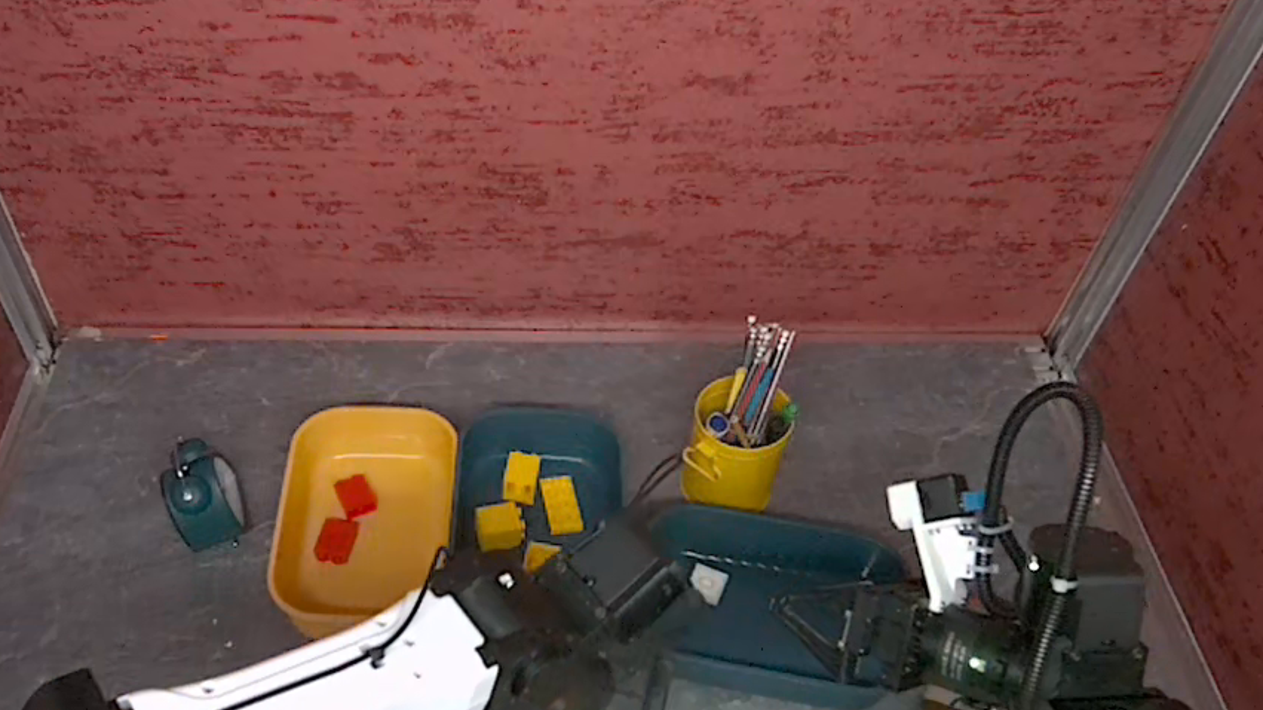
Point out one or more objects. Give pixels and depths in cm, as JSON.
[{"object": "pens in cup", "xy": [769, 349], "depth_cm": 101.0}, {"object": "yellow pen cup", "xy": [733, 459], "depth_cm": 101.9}, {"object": "small teal bottle", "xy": [205, 489], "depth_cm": 100.6}]
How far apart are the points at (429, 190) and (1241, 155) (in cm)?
78.0
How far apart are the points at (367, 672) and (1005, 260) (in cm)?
98.4
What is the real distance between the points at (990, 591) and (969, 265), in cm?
59.6
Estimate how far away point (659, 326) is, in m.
1.28
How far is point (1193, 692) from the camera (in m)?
1.02
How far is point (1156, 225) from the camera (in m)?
1.13
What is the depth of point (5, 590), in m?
1.03
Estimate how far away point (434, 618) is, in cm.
55.8
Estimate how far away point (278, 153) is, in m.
1.09
